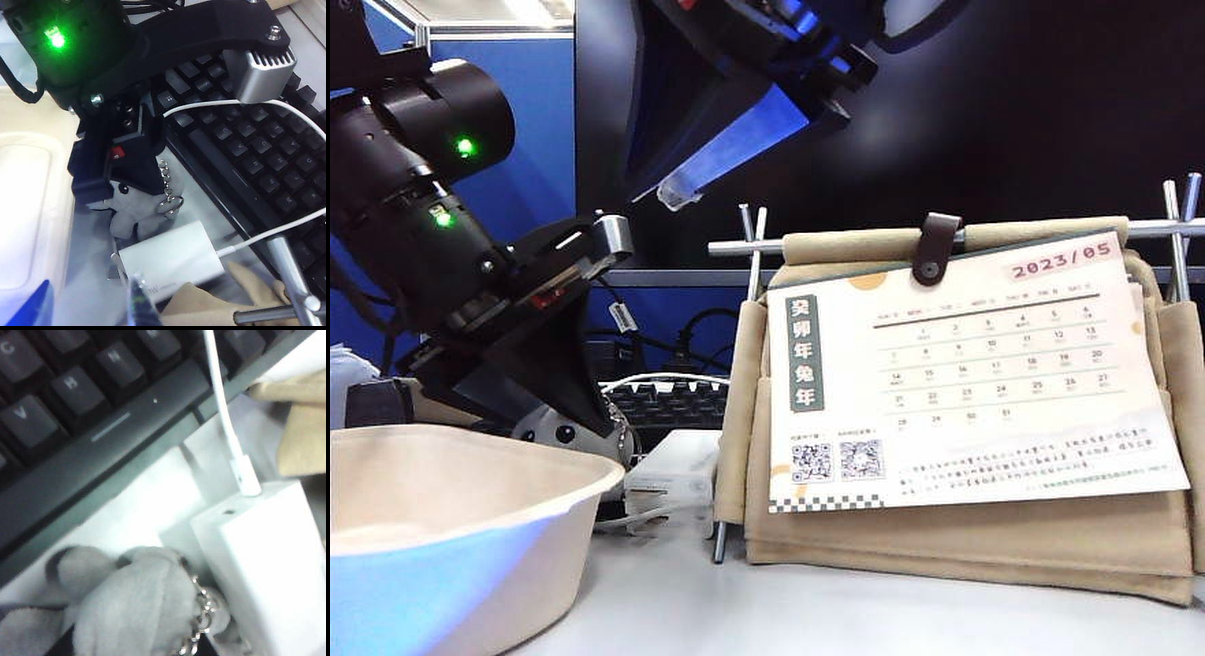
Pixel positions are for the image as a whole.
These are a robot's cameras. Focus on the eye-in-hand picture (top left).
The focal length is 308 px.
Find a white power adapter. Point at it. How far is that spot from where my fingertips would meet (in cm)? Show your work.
Where the fingertips would meet: pixel (90, 282), depth ≈ 9.6 cm
White power adapter: pixel (170, 261), depth ≈ 22.3 cm
Forward = object depth − fingertip depth = 22.3 − 9.6 = 12.7 cm
Right of the fingertips ≈ 4.5 cm
Down from the fingertips ≈ 3.5 cm
Total distance = √(forward² + right² + down²) = √(12.7² + 4.5² + 3.5²) = 13.9 cm
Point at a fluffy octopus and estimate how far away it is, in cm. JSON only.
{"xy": [138, 207], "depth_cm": 23.5}
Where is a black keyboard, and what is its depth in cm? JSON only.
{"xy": [251, 157], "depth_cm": 26.3}
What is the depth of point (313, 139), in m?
0.27
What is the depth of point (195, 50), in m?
0.13
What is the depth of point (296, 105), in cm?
28.4
